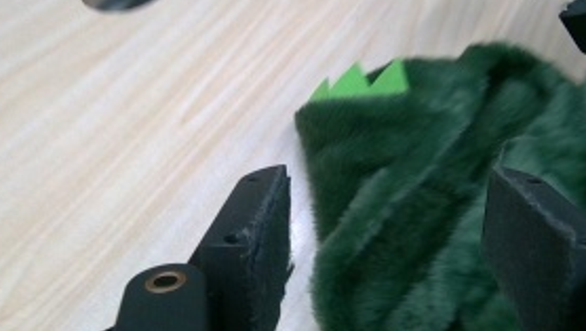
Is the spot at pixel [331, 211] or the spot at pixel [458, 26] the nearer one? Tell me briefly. The spot at pixel [331, 211] is closest.
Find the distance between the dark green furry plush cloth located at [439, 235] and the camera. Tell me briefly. The dark green furry plush cloth located at [439, 235] sits about 0.146m away.
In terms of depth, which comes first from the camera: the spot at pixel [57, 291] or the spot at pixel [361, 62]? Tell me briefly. The nearer one is the spot at pixel [57, 291].
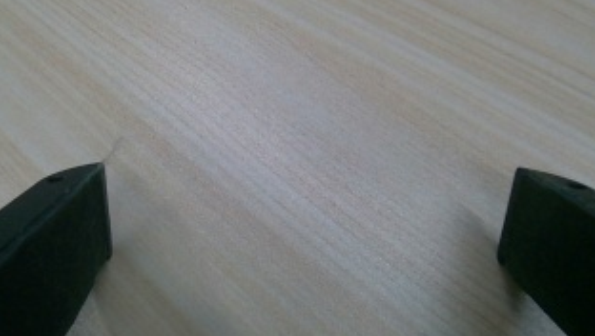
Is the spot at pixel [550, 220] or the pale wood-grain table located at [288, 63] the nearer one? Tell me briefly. The spot at pixel [550, 220] is closest.
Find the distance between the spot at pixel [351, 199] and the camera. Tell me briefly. The spot at pixel [351, 199] sits about 0.107m away.
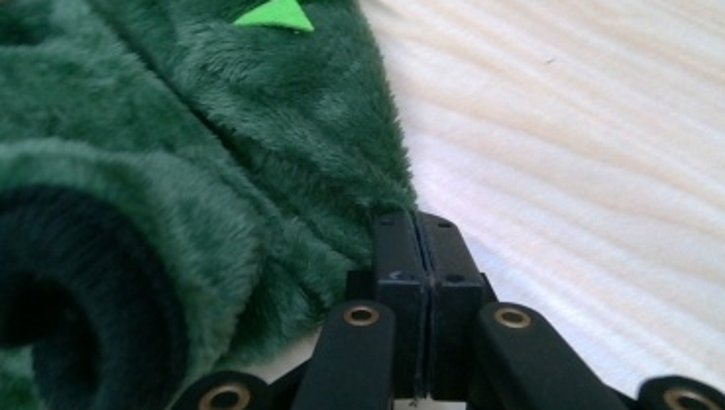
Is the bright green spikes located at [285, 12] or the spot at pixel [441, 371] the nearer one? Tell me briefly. The spot at pixel [441, 371] is closest.
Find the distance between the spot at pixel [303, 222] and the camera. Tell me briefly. The spot at pixel [303, 222] sits about 0.096m away.
